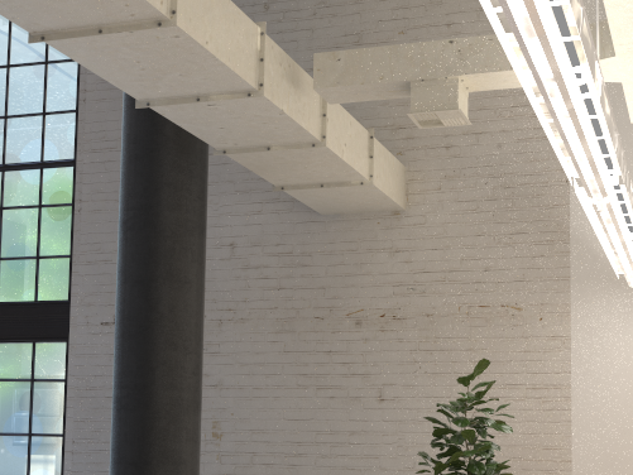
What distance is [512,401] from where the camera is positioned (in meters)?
7.07

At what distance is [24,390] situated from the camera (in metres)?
8.62

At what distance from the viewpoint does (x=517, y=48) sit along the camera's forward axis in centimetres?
505

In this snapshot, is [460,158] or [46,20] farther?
[460,158]

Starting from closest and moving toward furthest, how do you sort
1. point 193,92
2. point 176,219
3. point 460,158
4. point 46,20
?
point 46,20 < point 193,92 < point 176,219 < point 460,158

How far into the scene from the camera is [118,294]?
21.6ft

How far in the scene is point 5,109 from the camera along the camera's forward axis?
9124 mm

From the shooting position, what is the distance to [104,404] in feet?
26.3

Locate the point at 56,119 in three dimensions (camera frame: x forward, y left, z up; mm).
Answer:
(8962, 2059, 928)

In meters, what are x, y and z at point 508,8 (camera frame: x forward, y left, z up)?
(2.53, -0.43, 0.51)

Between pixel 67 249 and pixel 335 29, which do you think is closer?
pixel 335 29

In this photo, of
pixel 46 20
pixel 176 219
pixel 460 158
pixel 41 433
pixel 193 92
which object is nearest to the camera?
pixel 46 20

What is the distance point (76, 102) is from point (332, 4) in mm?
2252

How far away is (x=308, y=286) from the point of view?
7665 millimetres

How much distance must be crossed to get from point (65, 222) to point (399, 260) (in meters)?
2.84

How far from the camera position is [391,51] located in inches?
207

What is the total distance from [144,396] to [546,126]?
3.39 metres

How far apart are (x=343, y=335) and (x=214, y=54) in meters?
3.25

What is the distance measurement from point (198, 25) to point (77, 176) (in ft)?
13.6

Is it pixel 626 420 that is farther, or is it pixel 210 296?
pixel 210 296

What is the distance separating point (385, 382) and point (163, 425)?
169cm

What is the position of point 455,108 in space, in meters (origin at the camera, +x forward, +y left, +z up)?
(5.12, -0.63, 0.58)

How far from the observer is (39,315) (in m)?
8.63
